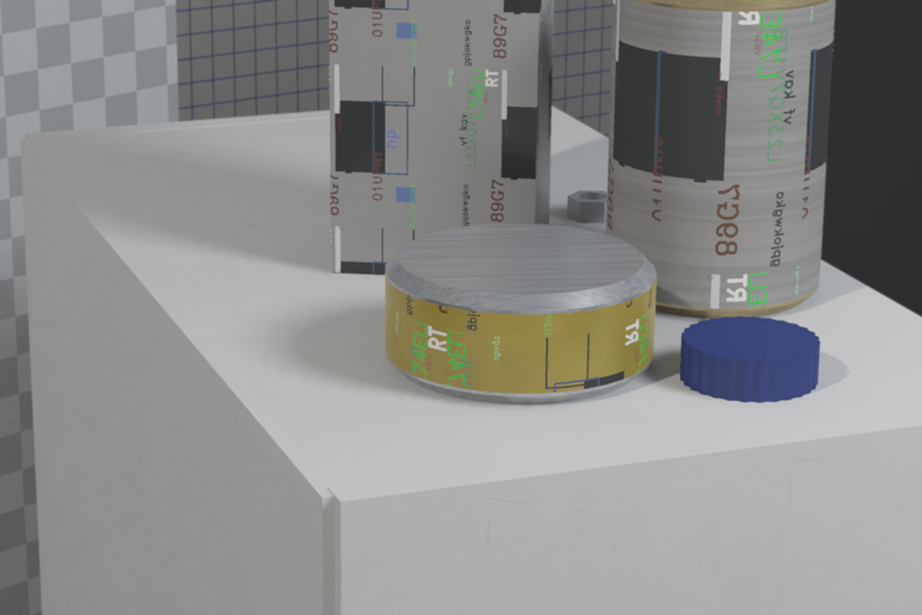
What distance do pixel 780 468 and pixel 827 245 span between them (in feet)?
4.175

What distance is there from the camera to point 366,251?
0.878 m

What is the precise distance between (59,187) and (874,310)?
0.337 metres

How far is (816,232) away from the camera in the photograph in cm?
84.5

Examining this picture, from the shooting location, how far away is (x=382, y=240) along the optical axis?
0.876 m

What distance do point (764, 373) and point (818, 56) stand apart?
0.405ft

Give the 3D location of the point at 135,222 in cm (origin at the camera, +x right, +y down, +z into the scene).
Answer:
(-12.3, -3.2, 94.2)

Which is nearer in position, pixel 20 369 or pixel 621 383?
pixel 621 383

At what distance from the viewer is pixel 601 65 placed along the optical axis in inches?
148.55

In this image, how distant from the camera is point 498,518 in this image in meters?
0.699

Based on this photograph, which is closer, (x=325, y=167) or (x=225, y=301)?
(x=225, y=301)

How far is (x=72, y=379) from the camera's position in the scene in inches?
39.66

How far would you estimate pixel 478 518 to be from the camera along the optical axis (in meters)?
0.697

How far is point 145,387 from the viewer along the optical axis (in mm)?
881

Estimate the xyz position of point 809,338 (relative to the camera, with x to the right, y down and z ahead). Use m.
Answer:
(0.108, 0.010, 0.776)

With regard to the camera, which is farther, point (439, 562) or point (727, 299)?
point (727, 299)

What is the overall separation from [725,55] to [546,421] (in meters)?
0.144
